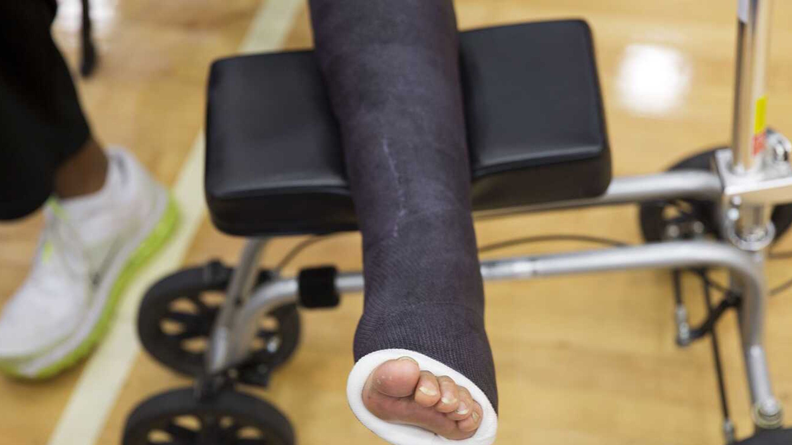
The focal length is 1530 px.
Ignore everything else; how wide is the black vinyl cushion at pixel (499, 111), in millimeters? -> I'd estimate 153 millimeters.
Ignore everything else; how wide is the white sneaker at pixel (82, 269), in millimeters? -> I'd estimate 106 millimeters.
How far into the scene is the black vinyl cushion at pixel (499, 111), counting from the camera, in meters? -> Approximately 1.343 meters.
